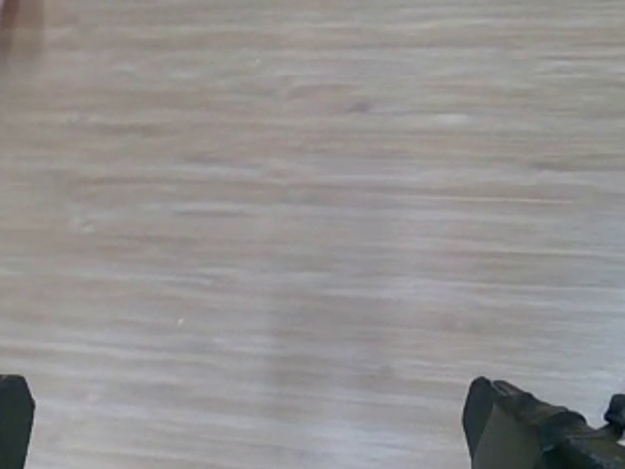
Input: Depth to the spot at 347,196, please. (Unit: centimeters) Number only.
Output: 33.9
Input: Estimate the camera's range to the spot at 604,176. (Unit: centimeters) Number only.
Output: 32.3
Input: Guess how far the spot at 77,48 is from the lens. (Unit: centimeters) Number only.
Output: 36.5
Input: Give the depth of the spot at 121,464 relative to the camera. (Unit: centimeters) Number only.
Output: 34.6
Input: Measure the straight-line distance from the spot at 604,176 to the spot at 77,48. (Unit: centimeters) Number only.
Output: 24.0
